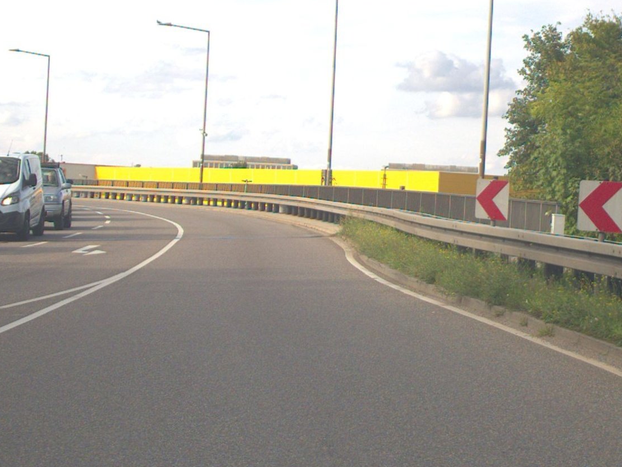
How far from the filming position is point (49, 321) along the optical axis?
63.0ft

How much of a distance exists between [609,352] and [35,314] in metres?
6.69

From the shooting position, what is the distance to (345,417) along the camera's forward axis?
1191cm

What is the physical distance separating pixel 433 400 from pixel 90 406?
88.9 inches

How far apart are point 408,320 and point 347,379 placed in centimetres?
580

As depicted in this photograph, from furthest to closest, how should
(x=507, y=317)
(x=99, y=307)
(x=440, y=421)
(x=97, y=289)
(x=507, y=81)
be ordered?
(x=507, y=81), (x=97, y=289), (x=99, y=307), (x=507, y=317), (x=440, y=421)

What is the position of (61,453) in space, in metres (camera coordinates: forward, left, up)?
(10.19, 1.32, -1.15)

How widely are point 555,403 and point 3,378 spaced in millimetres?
3988

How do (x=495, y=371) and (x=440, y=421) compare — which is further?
(x=495, y=371)

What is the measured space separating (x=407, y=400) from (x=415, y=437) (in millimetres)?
1692

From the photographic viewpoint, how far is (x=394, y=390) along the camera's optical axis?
13.4 m

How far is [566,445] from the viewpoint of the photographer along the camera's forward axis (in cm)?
1082

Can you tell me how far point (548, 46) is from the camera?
50789 millimetres

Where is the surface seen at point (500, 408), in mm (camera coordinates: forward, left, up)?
(12352, -1214, -1114)

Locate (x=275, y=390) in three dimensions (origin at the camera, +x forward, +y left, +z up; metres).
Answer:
(13.32, 0.24, -1.08)

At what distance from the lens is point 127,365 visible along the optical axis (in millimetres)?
14947

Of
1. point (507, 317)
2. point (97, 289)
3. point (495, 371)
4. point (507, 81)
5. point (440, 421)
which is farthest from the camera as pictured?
point (507, 81)

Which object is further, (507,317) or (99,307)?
(99,307)

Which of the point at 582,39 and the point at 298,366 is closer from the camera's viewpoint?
the point at 298,366

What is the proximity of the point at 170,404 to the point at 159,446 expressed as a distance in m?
1.83

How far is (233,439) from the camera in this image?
35.4 feet

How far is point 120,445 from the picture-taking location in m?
10.6

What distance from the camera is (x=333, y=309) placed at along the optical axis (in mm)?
21005
